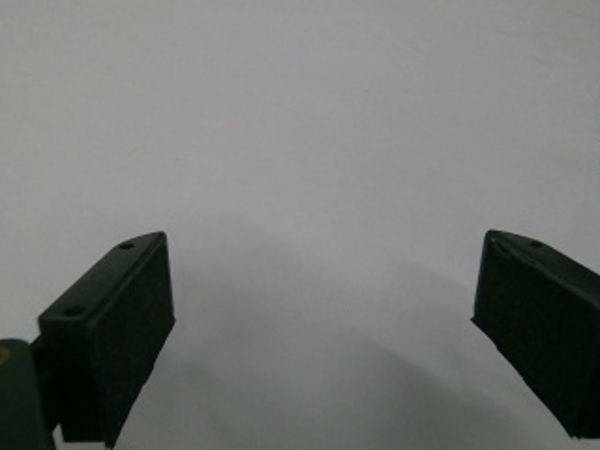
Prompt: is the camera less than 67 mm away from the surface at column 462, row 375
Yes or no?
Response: No

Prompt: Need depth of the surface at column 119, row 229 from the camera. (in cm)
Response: Approx. 13.6 cm

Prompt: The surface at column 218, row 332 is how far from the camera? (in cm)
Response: Approx. 12.2 cm

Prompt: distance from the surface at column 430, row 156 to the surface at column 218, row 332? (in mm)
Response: Approx. 122 mm

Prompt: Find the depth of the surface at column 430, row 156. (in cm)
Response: Approx. 18.6 cm

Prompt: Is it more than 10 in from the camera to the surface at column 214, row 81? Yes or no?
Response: No

